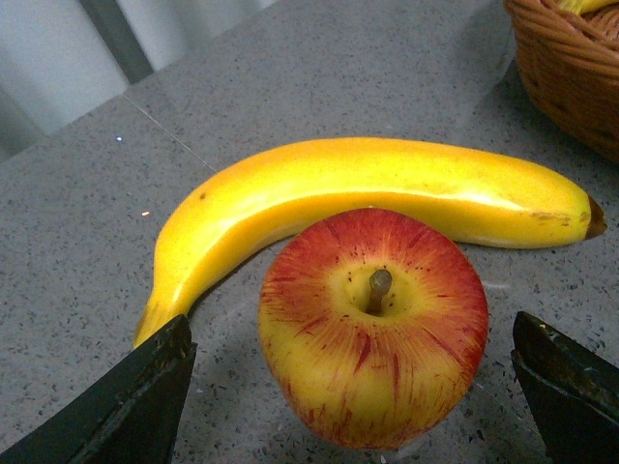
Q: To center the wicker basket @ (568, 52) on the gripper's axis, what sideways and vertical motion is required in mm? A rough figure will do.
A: 93 mm to the right, then 57 mm up.
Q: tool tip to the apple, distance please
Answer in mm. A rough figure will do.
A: 13 mm.
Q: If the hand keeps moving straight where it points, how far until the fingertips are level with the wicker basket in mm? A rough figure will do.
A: 89 mm.
